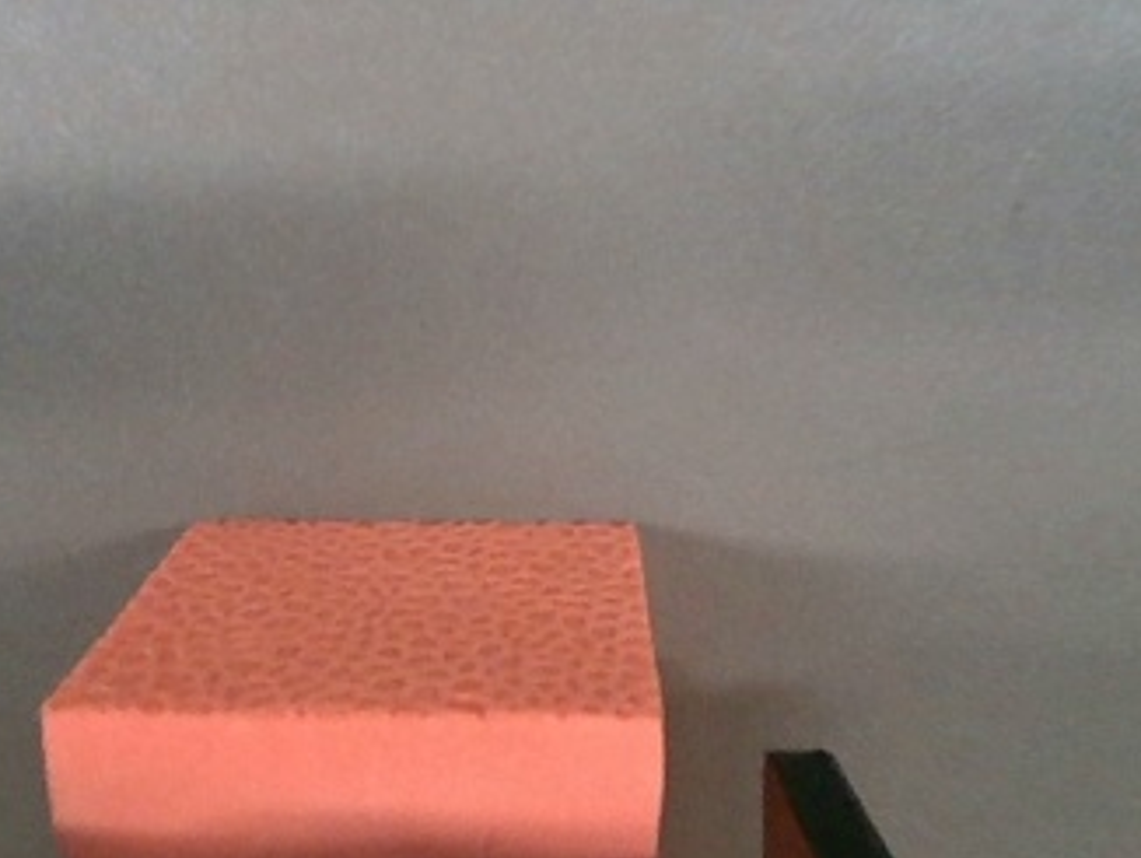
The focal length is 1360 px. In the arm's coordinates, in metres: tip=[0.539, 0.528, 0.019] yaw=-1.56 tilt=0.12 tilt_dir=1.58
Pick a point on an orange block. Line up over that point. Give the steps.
Orange block: pixel (358, 838)
Going straight down, the gripper lands at: (367, 775)
Error right in the image ≈ 0.005 m
Error up in the image ≈ 0.010 m, after correcting for the viewing angle (in raw pixels, the point is below the landing spot)
Image right, in the arm's axes = (cos(yaw), sin(yaw)) = (cos(-1.56), sin(-1.56)) = (0.011, -1.000)
Image up, in the arm's axes = (-sin(yaw), cos(yaw)) = (1.000, 0.011)
Move = error right × image right + error up × image up = 0.005 × (0.011, -1.000) + 0.010 × (1.000, 0.011) = (0.010, -0.005) m
Goal = tip + move = (0.539, 0.528) + (0.010, -0.005) = (0.549, 0.523) m
Distance to move = √(0.010² + (-0.005)²) = 0.011 m
Lined up to begin with (within 0.02 m)? 0.011 < 0.02, so yes
